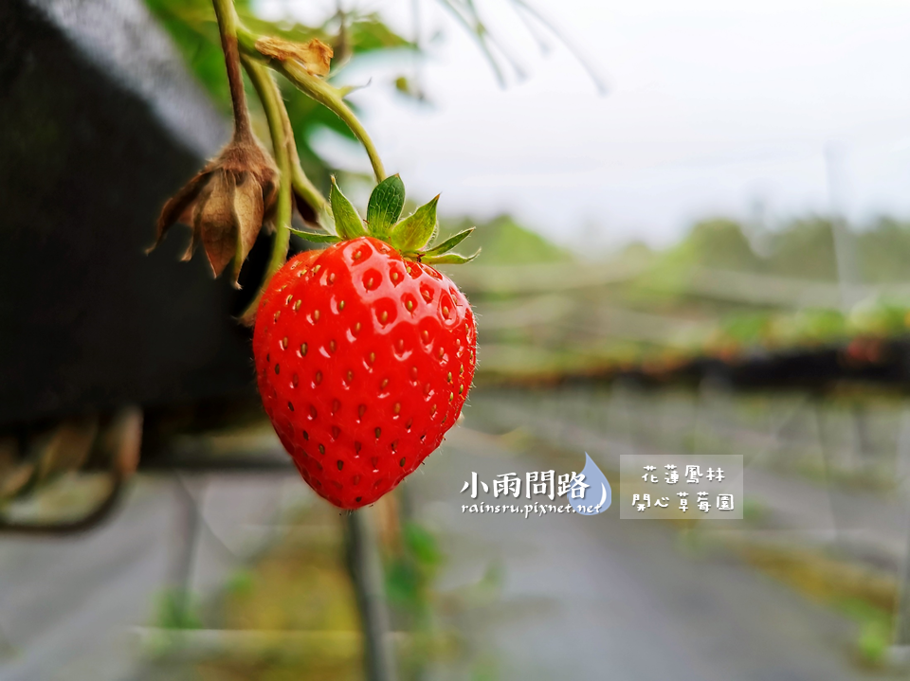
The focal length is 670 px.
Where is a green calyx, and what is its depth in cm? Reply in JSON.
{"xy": [391, 226], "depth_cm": 10.1}
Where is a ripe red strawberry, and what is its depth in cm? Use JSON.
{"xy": [364, 356], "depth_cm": 10.0}
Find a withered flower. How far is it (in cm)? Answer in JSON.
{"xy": [227, 189], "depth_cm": 8.2}
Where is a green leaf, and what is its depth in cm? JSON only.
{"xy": [345, 215], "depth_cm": 10.1}
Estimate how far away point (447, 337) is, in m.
0.108
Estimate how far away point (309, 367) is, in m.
0.098
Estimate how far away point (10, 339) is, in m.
0.115
